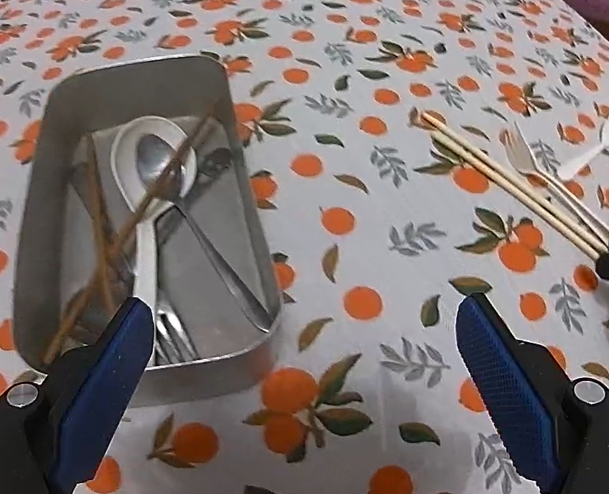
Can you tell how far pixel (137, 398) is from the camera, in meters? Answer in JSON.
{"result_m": 0.197}
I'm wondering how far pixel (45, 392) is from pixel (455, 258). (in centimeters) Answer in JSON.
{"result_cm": 24.0}
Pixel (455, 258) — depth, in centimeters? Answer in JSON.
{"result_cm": 26.9}
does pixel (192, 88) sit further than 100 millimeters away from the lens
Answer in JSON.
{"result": true}
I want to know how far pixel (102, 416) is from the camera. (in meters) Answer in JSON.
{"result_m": 0.087}
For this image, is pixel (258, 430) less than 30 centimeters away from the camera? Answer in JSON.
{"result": true}
